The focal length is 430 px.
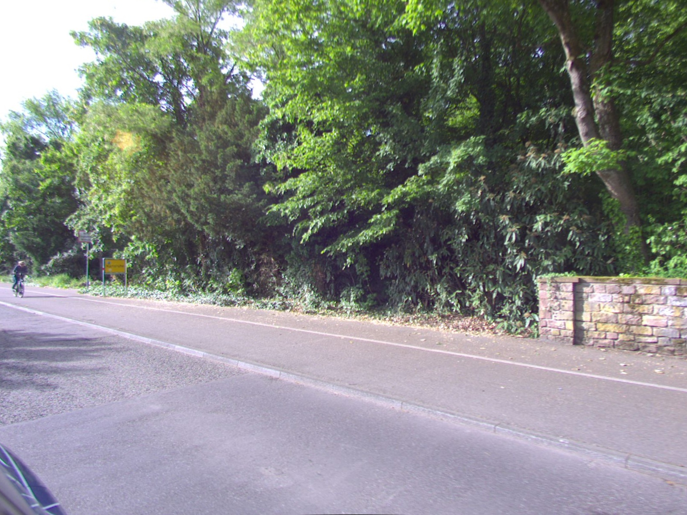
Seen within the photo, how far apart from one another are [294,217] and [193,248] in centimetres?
943

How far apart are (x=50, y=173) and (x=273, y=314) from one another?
112ft

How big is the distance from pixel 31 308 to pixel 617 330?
61.3 feet

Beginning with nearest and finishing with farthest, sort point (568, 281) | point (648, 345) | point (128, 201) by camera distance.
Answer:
point (648, 345)
point (568, 281)
point (128, 201)

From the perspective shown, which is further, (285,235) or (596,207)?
(285,235)

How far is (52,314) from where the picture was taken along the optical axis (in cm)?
1411

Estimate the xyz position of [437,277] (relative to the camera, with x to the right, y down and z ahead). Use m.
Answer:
(2.44, 0.51, 11.03)

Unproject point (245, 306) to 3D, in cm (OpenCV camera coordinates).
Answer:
(-321, 157, 1420)

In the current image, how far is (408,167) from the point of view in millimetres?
10526

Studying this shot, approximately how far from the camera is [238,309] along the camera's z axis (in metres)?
14.1

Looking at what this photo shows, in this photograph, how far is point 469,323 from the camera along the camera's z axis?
914 cm

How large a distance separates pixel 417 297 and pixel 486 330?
211 cm

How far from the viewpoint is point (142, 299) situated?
732 inches

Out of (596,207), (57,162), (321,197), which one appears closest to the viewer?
(596,207)

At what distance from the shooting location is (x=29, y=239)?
34.3 metres

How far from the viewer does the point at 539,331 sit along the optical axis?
837 centimetres

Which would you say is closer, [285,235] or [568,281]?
[568,281]

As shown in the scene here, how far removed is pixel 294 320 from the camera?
36.7ft

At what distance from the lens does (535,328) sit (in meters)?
8.56

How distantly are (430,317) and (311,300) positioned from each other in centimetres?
377

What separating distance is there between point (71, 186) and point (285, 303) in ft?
107

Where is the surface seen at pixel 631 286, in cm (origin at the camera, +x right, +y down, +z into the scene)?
(478, 48, 697)
